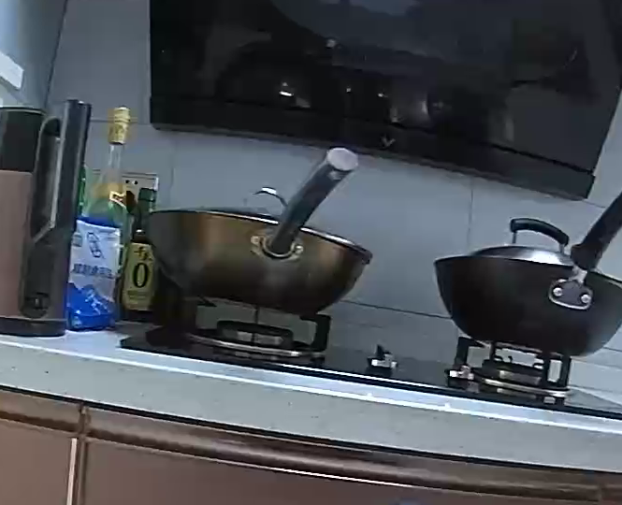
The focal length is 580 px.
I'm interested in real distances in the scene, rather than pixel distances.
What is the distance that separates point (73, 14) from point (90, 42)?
0.088 m

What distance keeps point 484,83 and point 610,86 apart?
282 mm

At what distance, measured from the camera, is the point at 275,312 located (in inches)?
32.27

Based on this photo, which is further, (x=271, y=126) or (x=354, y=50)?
(x=271, y=126)

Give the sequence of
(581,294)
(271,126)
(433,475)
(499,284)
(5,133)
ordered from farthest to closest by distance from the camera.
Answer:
(271,126) > (499,284) > (581,294) > (5,133) > (433,475)

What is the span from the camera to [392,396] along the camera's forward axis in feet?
1.817

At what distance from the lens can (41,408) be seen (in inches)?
19.69

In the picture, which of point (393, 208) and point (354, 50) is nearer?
point (354, 50)

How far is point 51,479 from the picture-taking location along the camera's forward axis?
49.7 centimetres

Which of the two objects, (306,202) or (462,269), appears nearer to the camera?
(306,202)

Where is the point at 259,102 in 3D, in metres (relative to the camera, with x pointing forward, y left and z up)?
(1.053, 0.087, 0.282)

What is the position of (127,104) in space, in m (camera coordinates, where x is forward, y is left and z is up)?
(1.108, 0.359, 0.312)

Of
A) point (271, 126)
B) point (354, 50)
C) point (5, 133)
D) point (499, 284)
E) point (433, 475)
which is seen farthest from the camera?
point (271, 126)

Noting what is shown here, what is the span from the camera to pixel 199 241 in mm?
715

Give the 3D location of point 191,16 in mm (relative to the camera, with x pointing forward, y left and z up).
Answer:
(929, 187, 417)

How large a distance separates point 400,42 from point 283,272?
40.5cm

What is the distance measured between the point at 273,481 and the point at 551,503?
0.305 meters

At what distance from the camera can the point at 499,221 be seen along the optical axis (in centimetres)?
115.3

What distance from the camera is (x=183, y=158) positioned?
1.110 meters

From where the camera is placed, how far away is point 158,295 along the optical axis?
0.991m

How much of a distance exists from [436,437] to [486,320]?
310mm

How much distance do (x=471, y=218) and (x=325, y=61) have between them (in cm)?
42.7

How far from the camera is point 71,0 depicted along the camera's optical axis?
111.2 cm
